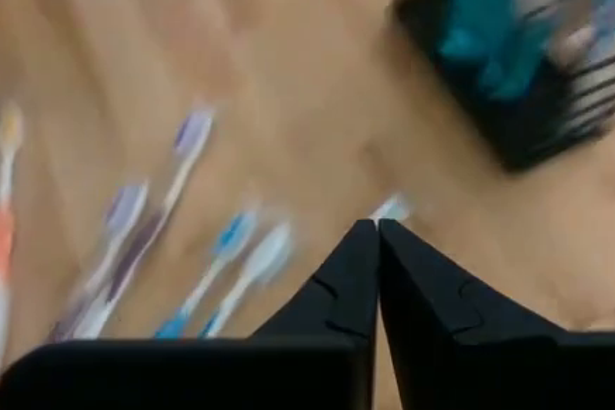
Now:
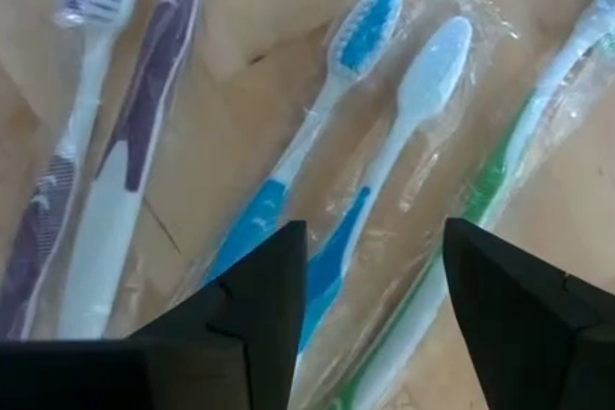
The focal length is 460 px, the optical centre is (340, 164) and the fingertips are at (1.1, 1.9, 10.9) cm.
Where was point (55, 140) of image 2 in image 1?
[89, 278]
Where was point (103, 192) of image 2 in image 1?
[97, 303]
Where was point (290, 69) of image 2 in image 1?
[205, 252]
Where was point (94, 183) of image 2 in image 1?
[95, 299]
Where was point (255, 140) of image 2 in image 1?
[180, 285]
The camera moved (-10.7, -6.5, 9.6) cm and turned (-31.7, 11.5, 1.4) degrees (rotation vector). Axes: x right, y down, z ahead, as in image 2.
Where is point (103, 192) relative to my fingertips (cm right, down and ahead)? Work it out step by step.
Same point in image 1: (97, 303)
Lens distortion: small
With the camera's turn undone = (97, 303) rotated by (31.7, -11.5, -1.4) degrees = (-32, 50)
Shift in y = 50 - 192 = -142 px
Pixels from centre = 50 - 164 = -114 px
Depth = (focal length * move down - pixels from centre * move ahead) / shift = (460 * (-6.5) - (-114) * 9.6) / (-142) = (-2990 - (-1094.4)) / (-142) = -1895.6 / (-142) = 13.3 cm
Right of the camera = (x - centre x) * depth / focal length = (103 - 340) * 13.3 / 460 = -6.9 cm
Down from the camera = (y - centre y) * depth / focal length = (192 - 164) * 13.3 / 460 = 0.8 cm
Offset = (right, down, depth) - fingertips = (-6.9, 0.8, 13.3) - (1.1, 1.9, 10.9) = (-8.0, -1.1, 2.4) cm
Is that point where the fingertips would close? no
